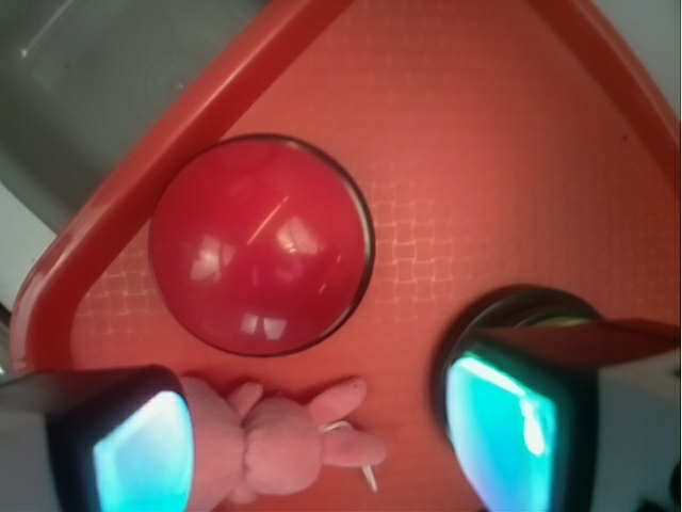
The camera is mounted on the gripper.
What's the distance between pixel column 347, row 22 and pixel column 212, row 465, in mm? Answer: It's about 177mm.
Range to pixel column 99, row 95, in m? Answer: 0.186m, roughly.
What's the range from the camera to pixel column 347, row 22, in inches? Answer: Depth: 5.6in.
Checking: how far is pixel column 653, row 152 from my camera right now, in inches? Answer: The camera is 6.0in from pixel column 653, row 152.
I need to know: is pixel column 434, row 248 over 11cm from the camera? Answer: Yes.
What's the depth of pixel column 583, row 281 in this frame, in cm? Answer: I'd say 15.6cm.
